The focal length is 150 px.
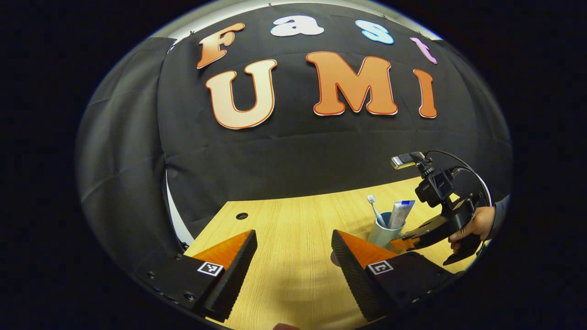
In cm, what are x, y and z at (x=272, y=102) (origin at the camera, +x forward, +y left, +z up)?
(51.5, 8.0, 29.0)

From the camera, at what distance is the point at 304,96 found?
0.502m

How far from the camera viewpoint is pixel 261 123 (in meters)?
0.554

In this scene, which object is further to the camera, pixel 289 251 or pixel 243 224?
pixel 243 224

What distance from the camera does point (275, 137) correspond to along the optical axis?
1.910 ft

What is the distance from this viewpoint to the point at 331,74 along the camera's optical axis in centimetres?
44.6

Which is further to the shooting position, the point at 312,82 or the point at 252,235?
the point at 312,82

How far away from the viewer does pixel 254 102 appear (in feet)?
1.700

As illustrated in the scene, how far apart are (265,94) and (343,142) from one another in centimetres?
38.6

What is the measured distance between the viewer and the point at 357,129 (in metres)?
0.553

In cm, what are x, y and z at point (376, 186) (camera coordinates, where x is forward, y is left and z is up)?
(68.2, -44.2, -11.2)

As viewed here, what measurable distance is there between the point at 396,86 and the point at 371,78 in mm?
148

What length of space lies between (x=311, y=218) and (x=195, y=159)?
0.636m

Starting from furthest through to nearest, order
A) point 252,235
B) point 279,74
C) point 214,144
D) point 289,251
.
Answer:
point 214,144 > point 279,74 > point 289,251 > point 252,235

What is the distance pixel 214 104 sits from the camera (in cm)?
51.8

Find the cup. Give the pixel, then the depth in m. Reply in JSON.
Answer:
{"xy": [379, 232], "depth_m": 0.286}

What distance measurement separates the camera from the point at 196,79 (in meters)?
0.454

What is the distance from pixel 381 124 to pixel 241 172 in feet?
2.245
